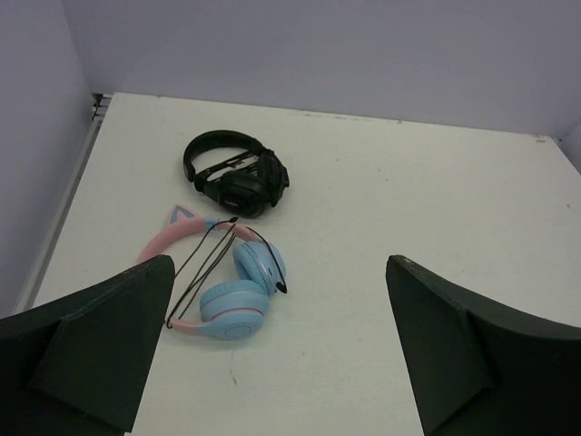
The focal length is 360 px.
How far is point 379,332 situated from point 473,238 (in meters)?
0.285

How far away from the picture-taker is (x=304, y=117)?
792 millimetres

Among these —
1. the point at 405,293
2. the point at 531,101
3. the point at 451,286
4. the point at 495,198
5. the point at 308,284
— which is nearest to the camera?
the point at 451,286

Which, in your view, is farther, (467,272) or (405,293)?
(467,272)

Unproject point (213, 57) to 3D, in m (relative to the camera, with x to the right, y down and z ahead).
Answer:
(-0.157, -0.328, 0.700)

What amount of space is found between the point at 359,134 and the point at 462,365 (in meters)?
0.748

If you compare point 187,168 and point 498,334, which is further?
point 187,168

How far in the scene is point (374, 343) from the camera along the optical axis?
1.646 feet

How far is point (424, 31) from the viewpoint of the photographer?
0.692 metres

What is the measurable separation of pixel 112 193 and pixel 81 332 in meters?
0.560

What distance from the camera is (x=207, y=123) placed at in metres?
0.725

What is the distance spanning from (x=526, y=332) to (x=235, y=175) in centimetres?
52.4

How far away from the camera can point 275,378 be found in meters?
0.453

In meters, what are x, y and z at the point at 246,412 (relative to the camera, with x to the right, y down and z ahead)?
(-0.056, 0.229, 0.424)

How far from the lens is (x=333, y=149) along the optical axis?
2.439 ft

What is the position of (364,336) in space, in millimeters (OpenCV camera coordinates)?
(102, 162, 506)

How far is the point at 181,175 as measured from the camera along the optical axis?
2.069 feet

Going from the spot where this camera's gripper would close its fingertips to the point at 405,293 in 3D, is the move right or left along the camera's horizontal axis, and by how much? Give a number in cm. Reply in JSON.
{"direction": "right", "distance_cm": 4.5}

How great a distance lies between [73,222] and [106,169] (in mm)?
119

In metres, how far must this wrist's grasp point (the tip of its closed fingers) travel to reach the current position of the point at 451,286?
0.070

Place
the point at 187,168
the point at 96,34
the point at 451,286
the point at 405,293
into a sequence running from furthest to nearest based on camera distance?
the point at 96,34
the point at 187,168
the point at 405,293
the point at 451,286

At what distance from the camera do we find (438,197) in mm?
706

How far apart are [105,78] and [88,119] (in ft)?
0.300

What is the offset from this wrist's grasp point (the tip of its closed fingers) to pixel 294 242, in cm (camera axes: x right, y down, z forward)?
(0.8, 1.5, 43.5)

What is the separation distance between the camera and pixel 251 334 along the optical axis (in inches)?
17.92

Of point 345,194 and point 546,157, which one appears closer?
point 345,194

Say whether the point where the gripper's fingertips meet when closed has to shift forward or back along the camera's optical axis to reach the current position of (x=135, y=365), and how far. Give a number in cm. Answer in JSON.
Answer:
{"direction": "back", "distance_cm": 3.5}
